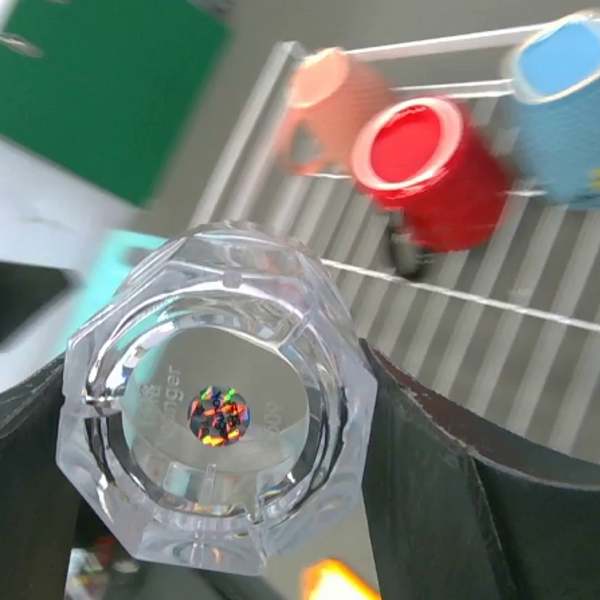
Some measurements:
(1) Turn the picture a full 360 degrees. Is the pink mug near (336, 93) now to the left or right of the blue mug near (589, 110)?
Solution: left
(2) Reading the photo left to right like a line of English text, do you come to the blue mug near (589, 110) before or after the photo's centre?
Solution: after
